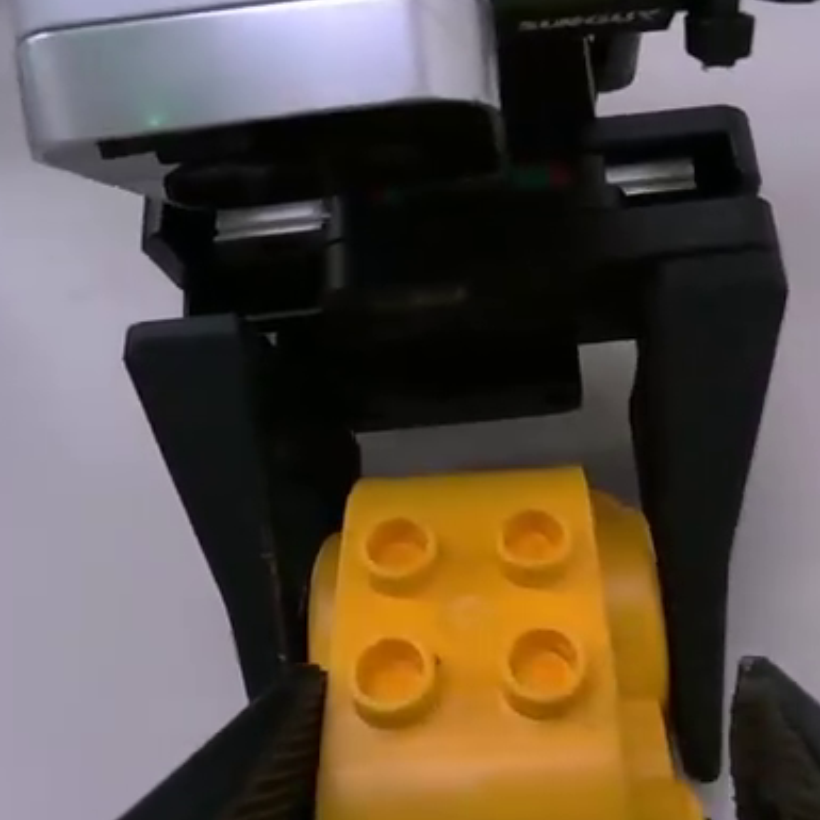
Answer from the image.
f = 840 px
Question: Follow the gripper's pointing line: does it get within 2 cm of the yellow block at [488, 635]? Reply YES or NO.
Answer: YES

